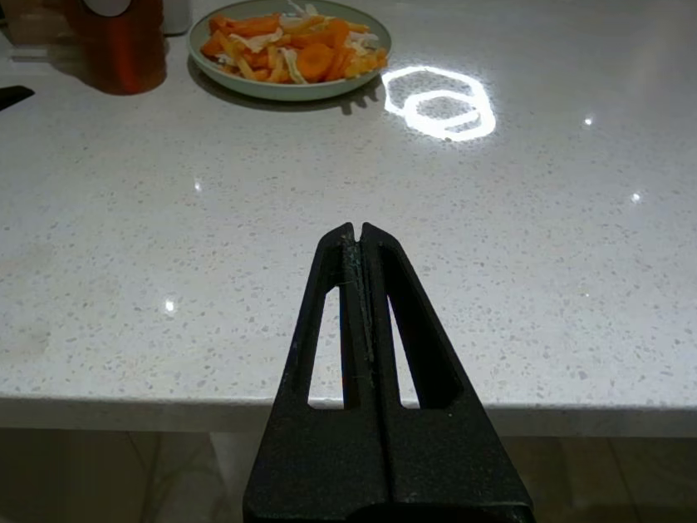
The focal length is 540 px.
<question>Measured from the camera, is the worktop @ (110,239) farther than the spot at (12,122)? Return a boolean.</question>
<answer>false</answer>
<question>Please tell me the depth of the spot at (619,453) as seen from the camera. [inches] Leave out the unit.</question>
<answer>47.7</answer>
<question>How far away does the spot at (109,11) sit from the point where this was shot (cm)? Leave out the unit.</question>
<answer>41.8</answer>
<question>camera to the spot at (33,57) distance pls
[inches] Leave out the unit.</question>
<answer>20.2</answer>
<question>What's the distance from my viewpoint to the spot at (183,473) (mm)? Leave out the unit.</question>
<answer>1100</answer>
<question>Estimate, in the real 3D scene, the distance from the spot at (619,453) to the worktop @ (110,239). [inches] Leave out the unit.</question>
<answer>48.2</answer>
